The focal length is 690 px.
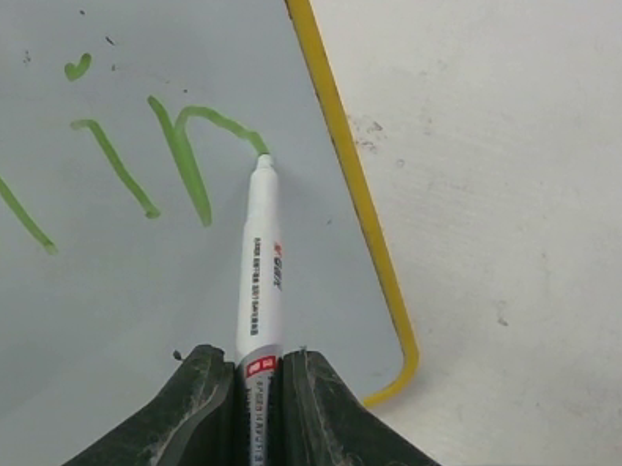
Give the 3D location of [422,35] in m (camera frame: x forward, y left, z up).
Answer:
(0.378, -0.059, 0.105)

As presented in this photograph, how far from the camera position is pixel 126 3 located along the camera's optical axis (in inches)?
6.21

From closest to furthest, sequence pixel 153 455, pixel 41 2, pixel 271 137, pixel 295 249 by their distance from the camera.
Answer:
pixel 153 455 → pixel 41 2 → pixel 271 137 → pixel 295 249

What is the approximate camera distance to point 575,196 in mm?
324

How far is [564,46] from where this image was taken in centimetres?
36.2

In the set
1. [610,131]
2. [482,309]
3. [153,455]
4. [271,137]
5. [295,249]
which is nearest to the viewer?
[153,455]

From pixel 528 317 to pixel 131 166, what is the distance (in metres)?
0.194

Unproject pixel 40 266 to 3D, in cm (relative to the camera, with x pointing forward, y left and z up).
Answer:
(19.2, 7.8, -1.0)

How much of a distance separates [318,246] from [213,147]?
4.9 cm

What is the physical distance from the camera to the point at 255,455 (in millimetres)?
116

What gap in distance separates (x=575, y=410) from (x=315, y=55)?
0.191m

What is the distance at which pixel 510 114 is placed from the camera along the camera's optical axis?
349 millimetres

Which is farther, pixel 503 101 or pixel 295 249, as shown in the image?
pixel 503 101

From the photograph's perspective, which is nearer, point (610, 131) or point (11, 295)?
point (11, 295)

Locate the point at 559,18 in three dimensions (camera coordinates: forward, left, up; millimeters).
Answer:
(371, -129, 111)

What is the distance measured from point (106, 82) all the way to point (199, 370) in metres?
0.082

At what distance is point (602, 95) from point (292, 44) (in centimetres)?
22.7

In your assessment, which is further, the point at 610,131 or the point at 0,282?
the point at 610,131

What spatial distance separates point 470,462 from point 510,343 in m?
0.054

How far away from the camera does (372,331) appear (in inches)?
9.49

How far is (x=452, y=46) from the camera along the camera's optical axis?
14.64 inches

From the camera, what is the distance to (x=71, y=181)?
0.179 meters

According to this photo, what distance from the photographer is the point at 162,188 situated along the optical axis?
18.8cm
